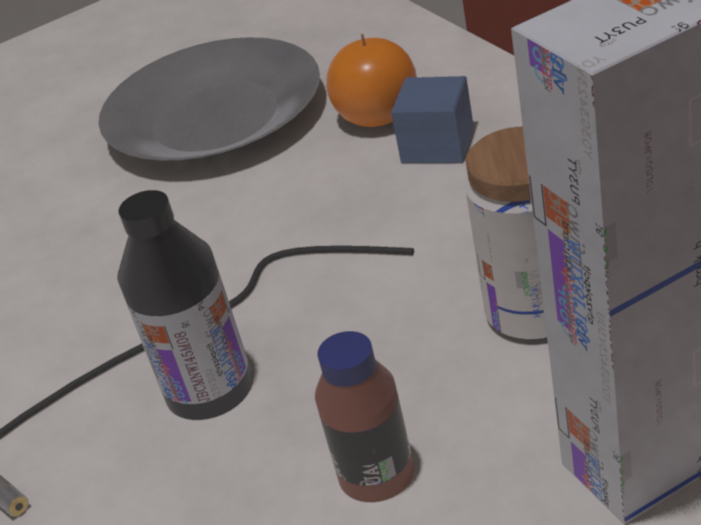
Checking: how far is the bottle at (x=362, y=419) from my camera right now, in inches? It's about 26.1 inches away.
Please report the distance between the lens and the battery at (x=12, y=499). (Unit: inches) 29.1 inches.
i need the depth for pixel (x=188, y=152)
(Unit: inches) I'd say 40.6 inches.
What's the distance from my viewpoint to the block at (x=433, y=119), in inches? Close to 36.7 inches.
Pixel (x=635, y=514) to the block at (x=433, y=119), how far, in inches? Around 14.8 inches, point to point.
